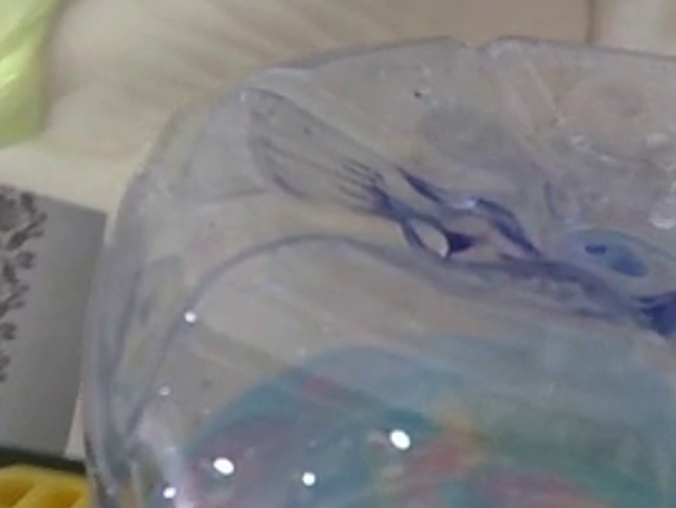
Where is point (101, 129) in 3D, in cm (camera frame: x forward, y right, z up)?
(36.1, -7.9, 4.2)

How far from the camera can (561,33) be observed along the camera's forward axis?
0.430 metres

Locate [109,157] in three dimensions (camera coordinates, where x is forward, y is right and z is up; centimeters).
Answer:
(37.5, -8.0, 3.4)

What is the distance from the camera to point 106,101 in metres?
0.350

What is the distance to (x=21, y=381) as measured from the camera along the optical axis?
32.89 inches

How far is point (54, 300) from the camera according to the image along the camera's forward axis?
85.7 cm

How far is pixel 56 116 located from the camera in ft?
1.156

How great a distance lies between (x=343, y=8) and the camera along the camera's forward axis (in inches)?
14.34

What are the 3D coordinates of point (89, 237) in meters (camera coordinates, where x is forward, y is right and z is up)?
(0.880, -0.205, 0.012)

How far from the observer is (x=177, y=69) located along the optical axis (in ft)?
1.145

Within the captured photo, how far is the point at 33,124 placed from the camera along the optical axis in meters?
0.352

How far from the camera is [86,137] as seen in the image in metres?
0.364
